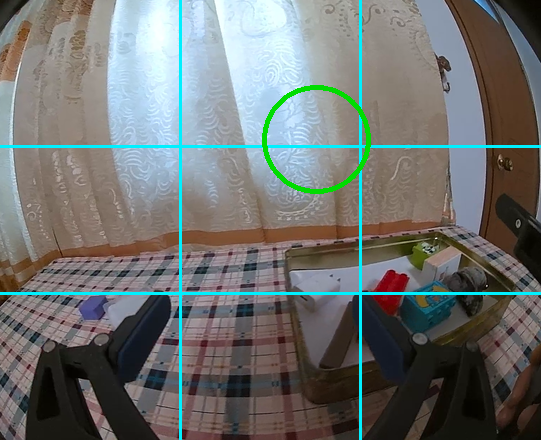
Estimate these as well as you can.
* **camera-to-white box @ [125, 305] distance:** 0.226 meters
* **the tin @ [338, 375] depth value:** 0.113 meters
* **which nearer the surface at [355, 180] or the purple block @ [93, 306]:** the purple block @ [93, 306]
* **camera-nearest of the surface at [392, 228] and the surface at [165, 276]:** the surface at [165, 276]
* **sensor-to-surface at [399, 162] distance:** 0.380 meters
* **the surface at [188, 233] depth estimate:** 0.437 meters
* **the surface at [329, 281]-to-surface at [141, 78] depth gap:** 0.067 meters
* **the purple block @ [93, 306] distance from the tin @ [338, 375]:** 0.312 meters
